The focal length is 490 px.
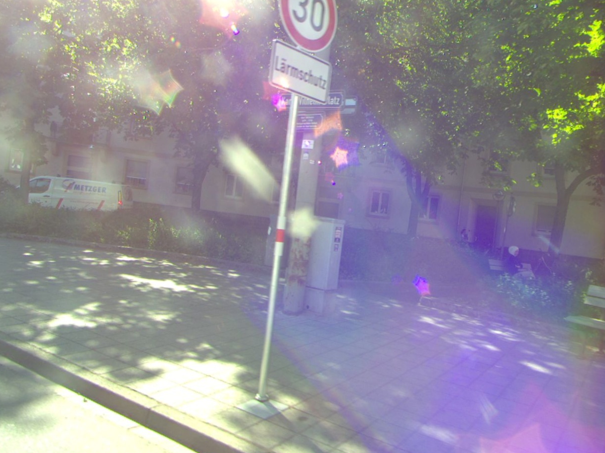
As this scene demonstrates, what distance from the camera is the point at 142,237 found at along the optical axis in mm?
11833

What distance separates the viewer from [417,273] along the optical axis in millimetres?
10798

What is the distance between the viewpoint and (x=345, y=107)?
6488mm

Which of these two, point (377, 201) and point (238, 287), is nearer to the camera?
point (238, 287)

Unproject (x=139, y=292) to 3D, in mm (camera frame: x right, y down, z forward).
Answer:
(-2374, 942, 7567)

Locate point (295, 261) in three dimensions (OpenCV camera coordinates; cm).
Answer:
(-7, 46, 678)

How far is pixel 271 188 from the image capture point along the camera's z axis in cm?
3146

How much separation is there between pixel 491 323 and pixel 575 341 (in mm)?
1240

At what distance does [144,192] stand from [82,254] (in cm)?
2174

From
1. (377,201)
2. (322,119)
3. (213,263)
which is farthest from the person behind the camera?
(377,201)

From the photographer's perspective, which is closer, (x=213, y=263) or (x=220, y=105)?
(x=213, y=263)

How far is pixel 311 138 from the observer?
675 centimetres

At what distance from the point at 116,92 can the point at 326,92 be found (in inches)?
557

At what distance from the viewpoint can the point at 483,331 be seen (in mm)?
6658

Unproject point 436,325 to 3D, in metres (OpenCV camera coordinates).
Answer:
(1.93, 1.37, 6.90)

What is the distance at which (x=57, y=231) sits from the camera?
1226 centimetres

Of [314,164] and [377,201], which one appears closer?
[314,164]

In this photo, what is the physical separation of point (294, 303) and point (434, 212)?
23.5 meters

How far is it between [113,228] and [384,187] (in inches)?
771

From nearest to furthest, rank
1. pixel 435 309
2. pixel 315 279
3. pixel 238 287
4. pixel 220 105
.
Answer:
1. pixel 315 279
2. pixel 435 309
3. pixel 238 287
4. pixel 220 105

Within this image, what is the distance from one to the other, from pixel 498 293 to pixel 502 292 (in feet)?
0.20

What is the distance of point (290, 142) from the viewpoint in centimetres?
1504

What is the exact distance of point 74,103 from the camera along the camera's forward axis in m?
15.6
